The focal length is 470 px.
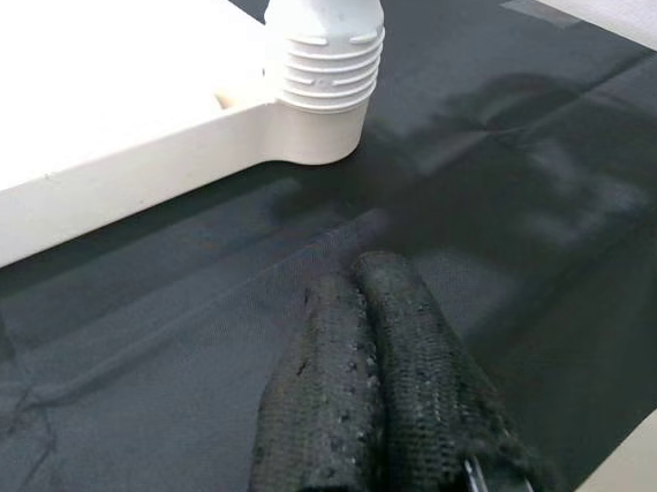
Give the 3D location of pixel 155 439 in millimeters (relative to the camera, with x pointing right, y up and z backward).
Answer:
(-56, -63, -151)

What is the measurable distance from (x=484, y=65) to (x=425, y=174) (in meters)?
0.143

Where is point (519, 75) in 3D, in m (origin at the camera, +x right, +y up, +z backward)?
(0.136, 0.122, -0.335)

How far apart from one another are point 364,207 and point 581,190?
12.4cm

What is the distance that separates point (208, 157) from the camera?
209 millimetres

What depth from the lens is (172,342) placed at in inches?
6.87

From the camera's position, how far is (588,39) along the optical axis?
38.8cm

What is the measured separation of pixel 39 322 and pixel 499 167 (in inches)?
9.21

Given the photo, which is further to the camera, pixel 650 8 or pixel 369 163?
pixel 650 8

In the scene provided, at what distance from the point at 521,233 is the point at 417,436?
195mm

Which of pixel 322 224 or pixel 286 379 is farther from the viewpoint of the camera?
pixel 322 224

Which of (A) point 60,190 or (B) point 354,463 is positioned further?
(A) point 60,190

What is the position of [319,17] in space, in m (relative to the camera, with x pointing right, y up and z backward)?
(-0.003, 0.092, -0.189)

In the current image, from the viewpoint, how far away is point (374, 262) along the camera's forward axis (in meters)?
0.086

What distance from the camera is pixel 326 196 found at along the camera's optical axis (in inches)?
9.12

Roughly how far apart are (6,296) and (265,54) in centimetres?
14.7

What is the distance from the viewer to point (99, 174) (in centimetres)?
18.0

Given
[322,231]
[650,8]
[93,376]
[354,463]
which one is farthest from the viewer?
[650,8]

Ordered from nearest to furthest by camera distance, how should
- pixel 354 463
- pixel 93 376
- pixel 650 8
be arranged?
pixel 354 463, pixel 93 376, pixel 650 8

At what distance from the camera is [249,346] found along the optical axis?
176 millimetres

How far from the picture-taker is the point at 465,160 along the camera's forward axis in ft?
0.862

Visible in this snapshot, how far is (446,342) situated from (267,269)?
5.55 inches

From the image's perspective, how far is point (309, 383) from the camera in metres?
0.062
